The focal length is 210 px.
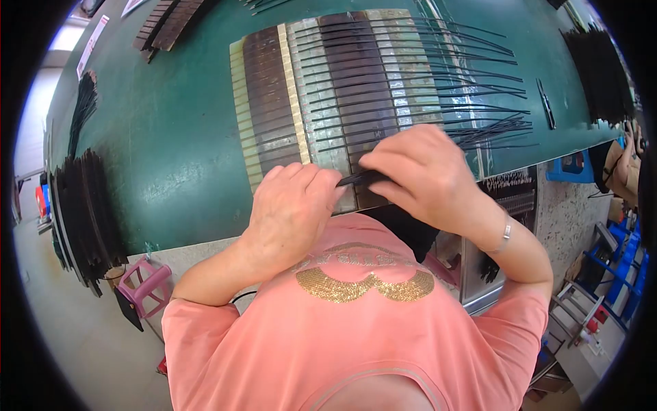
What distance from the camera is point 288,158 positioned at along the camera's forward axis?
0.809 ft

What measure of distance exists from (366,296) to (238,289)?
0.149 metres

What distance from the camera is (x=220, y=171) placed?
26.2 centimetres

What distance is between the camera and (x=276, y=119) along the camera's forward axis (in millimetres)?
235

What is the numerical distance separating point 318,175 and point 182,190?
0.785 feet

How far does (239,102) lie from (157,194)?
0.224 meters

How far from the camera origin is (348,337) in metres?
0.159

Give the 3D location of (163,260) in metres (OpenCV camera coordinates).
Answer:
(-1.252, 0.447, 1.117)

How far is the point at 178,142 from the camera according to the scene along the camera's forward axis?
0.828 feet

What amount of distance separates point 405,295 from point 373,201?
0.404 ft

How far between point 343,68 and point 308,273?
0.796 feet

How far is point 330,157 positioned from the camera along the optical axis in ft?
0.818

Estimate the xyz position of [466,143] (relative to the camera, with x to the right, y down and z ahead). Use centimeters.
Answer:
(18.3, -7.7, 24.0)

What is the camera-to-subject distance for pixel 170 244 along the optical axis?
294mm

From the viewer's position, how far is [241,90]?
0.754ft

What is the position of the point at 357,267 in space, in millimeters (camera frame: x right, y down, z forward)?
(26, 75, 221)

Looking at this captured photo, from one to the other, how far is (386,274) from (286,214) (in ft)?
0.410

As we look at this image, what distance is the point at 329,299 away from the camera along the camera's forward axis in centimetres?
18.5
